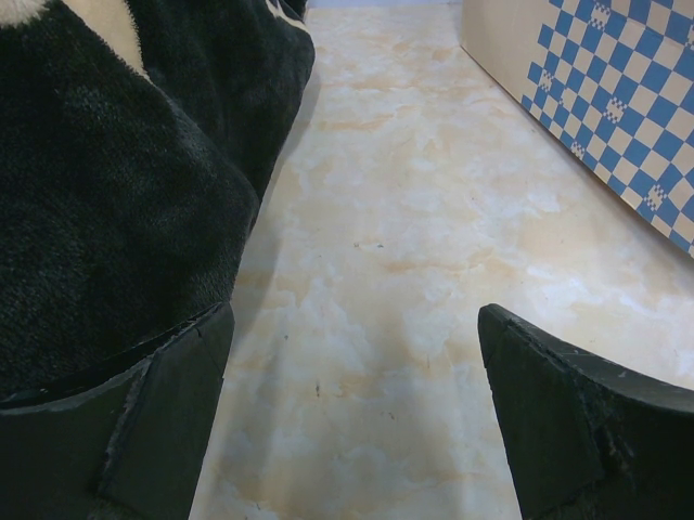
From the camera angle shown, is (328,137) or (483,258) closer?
(483,258)

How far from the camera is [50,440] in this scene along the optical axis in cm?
6.2

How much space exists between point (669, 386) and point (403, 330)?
0.150 metres

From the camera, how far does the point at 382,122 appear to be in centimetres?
31.6

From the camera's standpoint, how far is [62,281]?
12.7cm

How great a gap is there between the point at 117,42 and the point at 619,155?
24.5 centimetres

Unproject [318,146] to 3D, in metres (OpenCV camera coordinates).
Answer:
(-0.025, -0.083, 0.308)

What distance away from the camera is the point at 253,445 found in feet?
0.652

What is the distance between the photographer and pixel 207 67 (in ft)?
0.637

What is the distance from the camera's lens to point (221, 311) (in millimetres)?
139

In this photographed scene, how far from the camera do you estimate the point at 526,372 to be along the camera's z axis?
0.107 meters

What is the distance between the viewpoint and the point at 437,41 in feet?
1.217

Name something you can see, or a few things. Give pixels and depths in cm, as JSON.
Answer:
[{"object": "black flowered cloth", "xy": [108, 195], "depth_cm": 13.5}]

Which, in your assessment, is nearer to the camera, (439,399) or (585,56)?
(439,399)

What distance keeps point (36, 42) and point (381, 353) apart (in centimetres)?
17.9

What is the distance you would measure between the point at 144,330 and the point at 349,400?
3.93 inches

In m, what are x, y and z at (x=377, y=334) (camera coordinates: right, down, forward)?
(0.013, 0.039, 0.224)

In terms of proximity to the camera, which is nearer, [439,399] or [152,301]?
[152,301]
